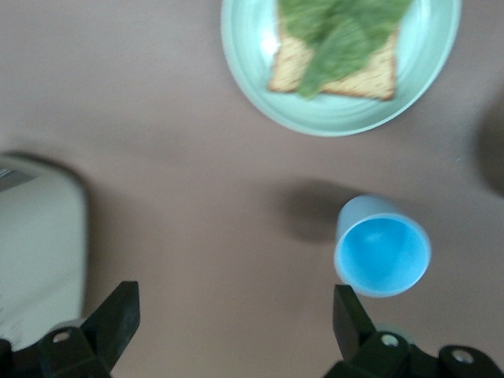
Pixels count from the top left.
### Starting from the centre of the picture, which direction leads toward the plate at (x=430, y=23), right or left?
right

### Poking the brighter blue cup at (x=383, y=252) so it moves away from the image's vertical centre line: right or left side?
left

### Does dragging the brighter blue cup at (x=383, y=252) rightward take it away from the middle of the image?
yes

